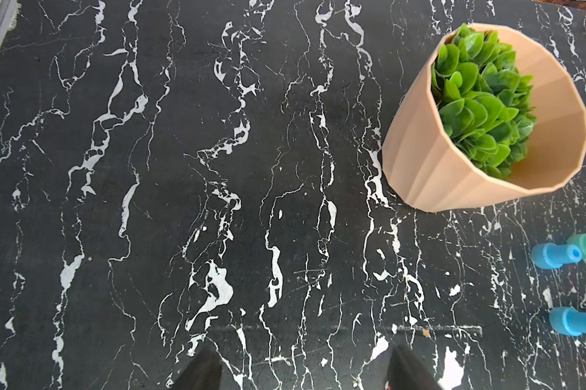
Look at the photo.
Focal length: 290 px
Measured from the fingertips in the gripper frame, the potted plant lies 10.1cm right, 0.1cm up and 14.8cm forward.
